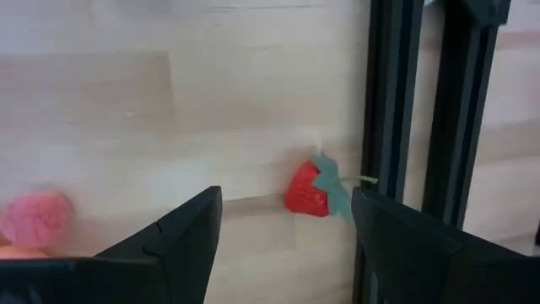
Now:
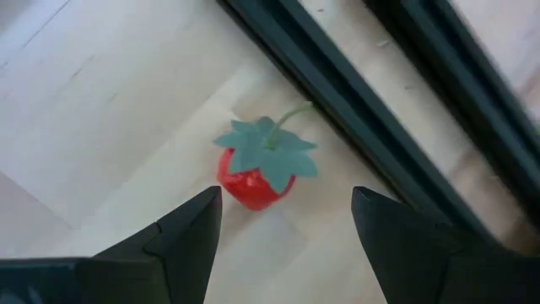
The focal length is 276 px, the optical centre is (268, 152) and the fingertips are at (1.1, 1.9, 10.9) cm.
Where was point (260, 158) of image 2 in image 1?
[329, 188]
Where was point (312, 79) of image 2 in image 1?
[382, 162]
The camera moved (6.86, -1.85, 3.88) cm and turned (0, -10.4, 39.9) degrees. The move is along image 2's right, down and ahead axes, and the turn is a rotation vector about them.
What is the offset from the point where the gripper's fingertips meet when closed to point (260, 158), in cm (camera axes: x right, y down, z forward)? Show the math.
In image 1: (329, 188)
Lens distortion: small
With the camera's turn undone = (329, 188) rotated by (0, 10.4, -39.9) degrees = (390, 122)
Shift in x = 390 - 260 = 130 px
Pixels from centre = 390 - 268 = 122 px
Depth = (focal length · move right - pixels from centre · move ahead) / shift = (276 · 6.86 - 122 · 3.88) / 130 = (1893.36 - 473.36) / 130 = 1420 / 130 = 10.9 cm
Right of the camera = (x - centre x) · depth / focal length = (260 - 268) · 10.9 / 276 = -0.3 cm
Down from the camera = (y - centre y) · depth / focal length = (158 - 152) · 10.9 / 276 = 0.2 cm
Offset = (right, down, depth) - fingertips = (-0.3, 0.2, 10.9) - (1.1, 1.9, 10.9) = (-1.4, -1.7, 0.0) cm
Is that point where the fingertips would close? maybe
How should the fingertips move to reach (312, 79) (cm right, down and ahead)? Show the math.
In image 1: (382, 162)
Lens distortion: small
With the camera's turn undone = (382, 162) rotated by (0, 10.4, -39.9) degrees = (419, 63)
Shift in x = 419 - 312 = 107 px
Pixels from centre = 419 - 268 = 151 px
Depth = (focal length · move right - pixels from centre · move ahead) / shift = (276 · 6.86 - 151 · 3.88) / 107 = (1893.36 - 585.88) / 107 = 1307.48 / 107 = 12.2 cm
Right of the camera = (x - centre x) · depth / focal length = (312 - 268) · 12.2 / 276 = 1.9 cm
Down from the camera = (y - centre y) · depth / focal length = (79 - 152) · 12.2 / 276 = -3.2 cm
Offset = (right, down, depth) - fingertips = (1.9, -3.2, 12.2) - (1.1, 1.9, 10.9) = (0.8, -5.1, 1.3) cm
Is that point where the fingertips would close? no
